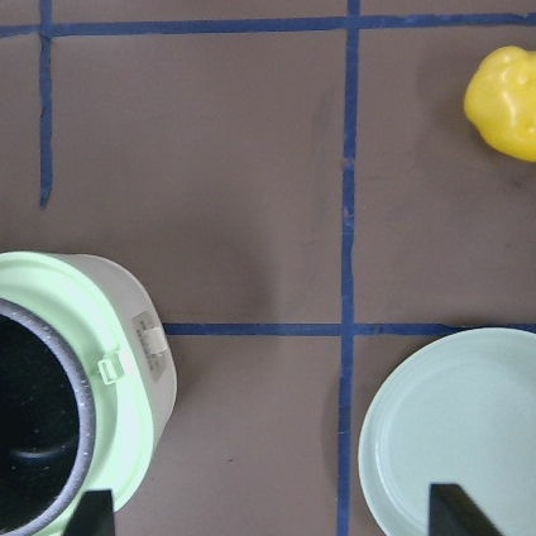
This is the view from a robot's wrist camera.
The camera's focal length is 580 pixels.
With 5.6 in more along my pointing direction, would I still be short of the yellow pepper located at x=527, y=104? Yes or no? yes
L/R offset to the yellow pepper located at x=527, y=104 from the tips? right by 7.9 in
